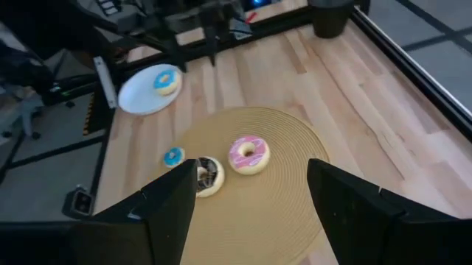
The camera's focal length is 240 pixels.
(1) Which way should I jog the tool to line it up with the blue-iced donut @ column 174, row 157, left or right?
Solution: Left.
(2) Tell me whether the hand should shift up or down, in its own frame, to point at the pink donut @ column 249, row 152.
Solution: Down.
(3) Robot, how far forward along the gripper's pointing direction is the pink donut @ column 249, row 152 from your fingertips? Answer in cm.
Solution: 34.0 cm.
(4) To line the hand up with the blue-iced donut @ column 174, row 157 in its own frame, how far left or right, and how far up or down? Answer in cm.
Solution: Left by 14.3 cm / down by 18.0 cm.
